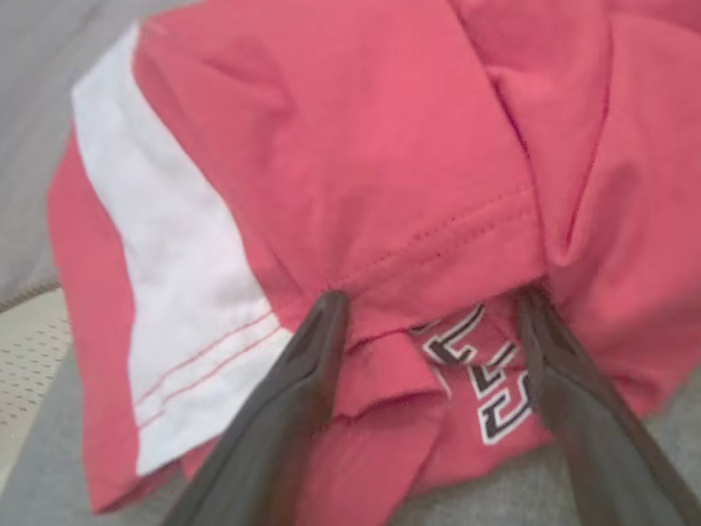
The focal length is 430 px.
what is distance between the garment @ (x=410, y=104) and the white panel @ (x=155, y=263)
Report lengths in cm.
8.3
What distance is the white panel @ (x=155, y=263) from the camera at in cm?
13.2
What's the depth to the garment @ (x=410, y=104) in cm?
10.3
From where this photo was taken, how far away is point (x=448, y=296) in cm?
9.1
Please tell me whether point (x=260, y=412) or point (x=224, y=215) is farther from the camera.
point (x=224, y=215)
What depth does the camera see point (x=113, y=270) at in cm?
14.4
